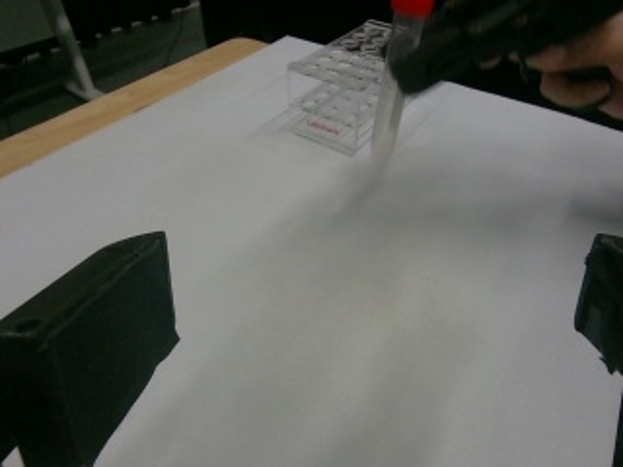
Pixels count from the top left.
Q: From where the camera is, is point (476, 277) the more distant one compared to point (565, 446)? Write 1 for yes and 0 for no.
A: 1
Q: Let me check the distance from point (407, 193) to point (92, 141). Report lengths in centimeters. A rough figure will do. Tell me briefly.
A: Estimated: 32 centimeters.
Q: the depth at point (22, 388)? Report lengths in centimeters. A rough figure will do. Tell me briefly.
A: 6 centimeters from the camera.
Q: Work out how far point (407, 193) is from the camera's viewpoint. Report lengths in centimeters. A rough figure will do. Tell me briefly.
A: About 38 centimeters.
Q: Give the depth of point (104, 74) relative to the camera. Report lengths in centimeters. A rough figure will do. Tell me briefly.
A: Point (104, 74) sits about 190 centimeters away.
